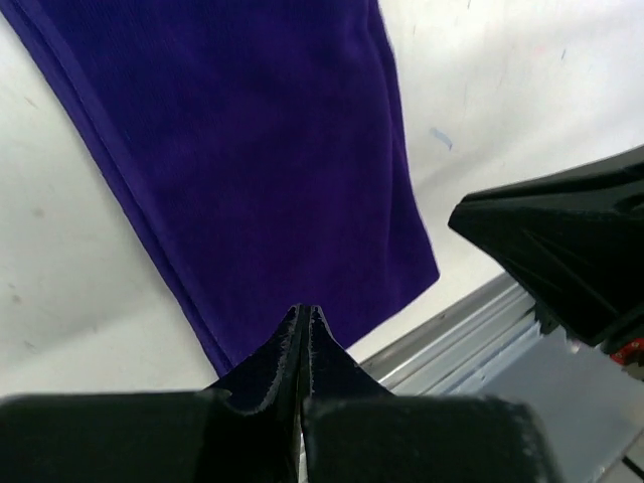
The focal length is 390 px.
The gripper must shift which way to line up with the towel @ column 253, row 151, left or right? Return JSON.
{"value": "left"}
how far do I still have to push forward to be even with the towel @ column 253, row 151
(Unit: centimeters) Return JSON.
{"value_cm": 7.3}
